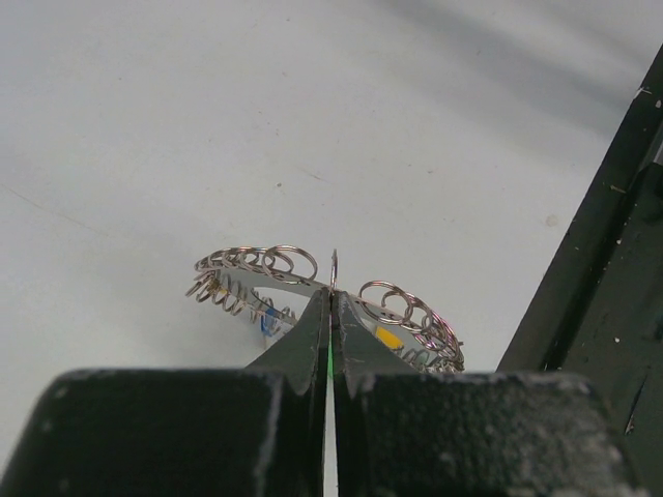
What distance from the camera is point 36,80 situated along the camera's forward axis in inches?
16.91

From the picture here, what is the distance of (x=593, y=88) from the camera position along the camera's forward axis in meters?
0.427

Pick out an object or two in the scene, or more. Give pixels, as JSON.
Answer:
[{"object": "keyring", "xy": [254, 263]}]

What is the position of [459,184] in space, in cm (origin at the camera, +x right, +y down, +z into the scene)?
(11.8, -6.4, 38.4)

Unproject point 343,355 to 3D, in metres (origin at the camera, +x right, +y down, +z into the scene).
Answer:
(0.002, 0.023, 0.088)

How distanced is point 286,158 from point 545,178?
251mm

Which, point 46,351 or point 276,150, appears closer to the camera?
point 46,351

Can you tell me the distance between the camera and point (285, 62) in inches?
17.26

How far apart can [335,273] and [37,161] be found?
0.319 meters

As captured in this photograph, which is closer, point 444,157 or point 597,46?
point 444,157

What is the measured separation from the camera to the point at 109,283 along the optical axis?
0.349 m

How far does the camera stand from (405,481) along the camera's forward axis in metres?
0.030

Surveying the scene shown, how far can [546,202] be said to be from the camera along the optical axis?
37.9 centimetres

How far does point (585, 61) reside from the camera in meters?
0.439

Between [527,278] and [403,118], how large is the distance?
196 mm

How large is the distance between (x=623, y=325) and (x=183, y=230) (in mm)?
387

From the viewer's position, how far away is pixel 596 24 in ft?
1.502

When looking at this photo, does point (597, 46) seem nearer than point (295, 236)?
No
